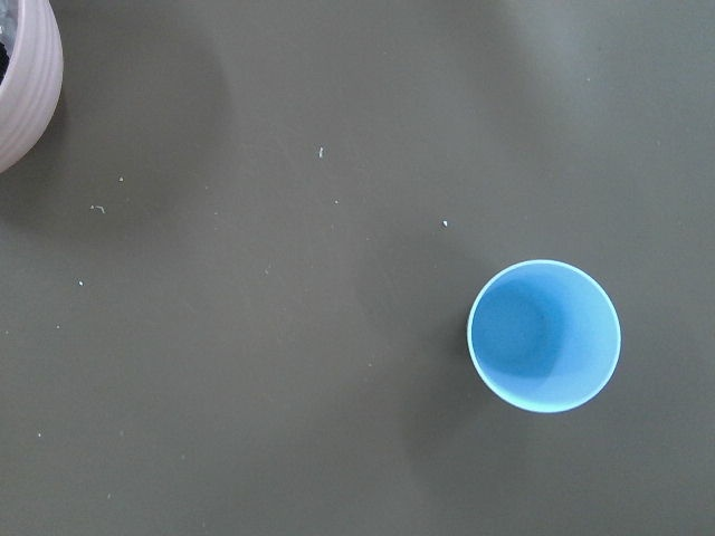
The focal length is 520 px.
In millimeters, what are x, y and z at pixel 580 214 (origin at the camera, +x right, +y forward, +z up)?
(150, 351, 38)

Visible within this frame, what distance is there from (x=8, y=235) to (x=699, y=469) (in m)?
0.503

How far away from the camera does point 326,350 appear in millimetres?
356

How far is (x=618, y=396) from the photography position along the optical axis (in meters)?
0.341

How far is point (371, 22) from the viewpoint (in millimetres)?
371

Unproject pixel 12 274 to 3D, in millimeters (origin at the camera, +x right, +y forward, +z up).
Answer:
(-251, 376, -2)

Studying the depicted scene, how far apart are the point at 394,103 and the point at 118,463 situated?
0.317m

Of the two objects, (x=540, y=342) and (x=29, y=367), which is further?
(x=29, y=367)

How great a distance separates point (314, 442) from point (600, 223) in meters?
0.243

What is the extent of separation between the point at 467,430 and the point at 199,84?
1.010ft

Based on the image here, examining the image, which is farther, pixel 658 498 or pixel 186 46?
pixel 186 46

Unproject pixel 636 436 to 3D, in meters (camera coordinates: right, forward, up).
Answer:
(0.182, 0.338, -0.108)

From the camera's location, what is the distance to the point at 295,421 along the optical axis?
35.4 centimetres

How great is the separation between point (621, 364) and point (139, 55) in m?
0.403

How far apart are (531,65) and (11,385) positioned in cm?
43.1

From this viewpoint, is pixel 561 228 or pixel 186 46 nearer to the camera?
pixel 561 228

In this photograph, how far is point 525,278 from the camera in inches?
12.32

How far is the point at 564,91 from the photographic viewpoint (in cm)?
35.8

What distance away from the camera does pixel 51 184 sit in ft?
1.244

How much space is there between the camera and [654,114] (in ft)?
1.156

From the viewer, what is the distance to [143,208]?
0.373 meters
